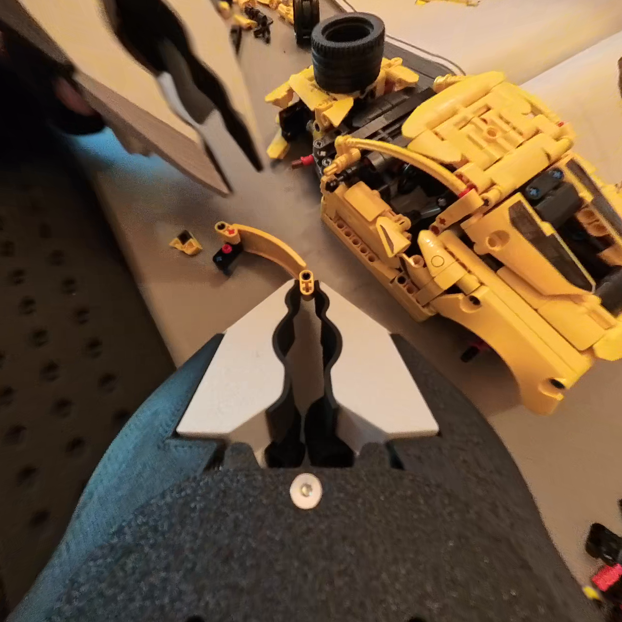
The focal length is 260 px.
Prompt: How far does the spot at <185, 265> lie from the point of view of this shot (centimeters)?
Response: 17.9 centimeters

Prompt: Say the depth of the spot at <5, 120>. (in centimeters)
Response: 18.8 centimeters

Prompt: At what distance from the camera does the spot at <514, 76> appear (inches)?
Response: 8.1 inches

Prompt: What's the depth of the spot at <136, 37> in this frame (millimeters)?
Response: 129 millimeters

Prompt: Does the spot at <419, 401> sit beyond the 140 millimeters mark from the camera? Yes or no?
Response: no

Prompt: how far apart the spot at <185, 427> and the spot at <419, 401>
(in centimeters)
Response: 6.1 centimeters

